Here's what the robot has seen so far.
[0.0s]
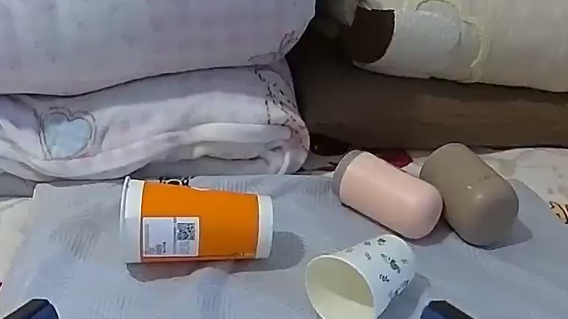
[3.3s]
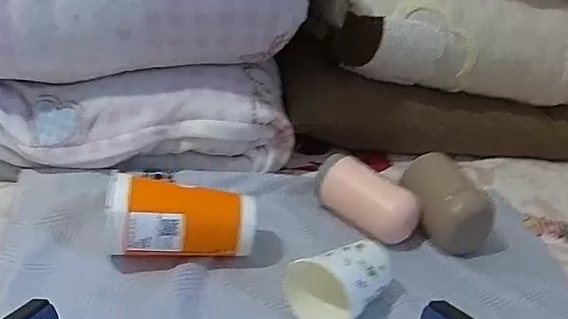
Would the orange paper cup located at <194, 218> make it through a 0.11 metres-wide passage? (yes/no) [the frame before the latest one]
Yes.

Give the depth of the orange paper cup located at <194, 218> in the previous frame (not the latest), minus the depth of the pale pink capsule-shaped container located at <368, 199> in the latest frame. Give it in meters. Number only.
-0.09

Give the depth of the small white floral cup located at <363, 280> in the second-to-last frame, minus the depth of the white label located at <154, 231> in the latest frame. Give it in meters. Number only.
-0.07

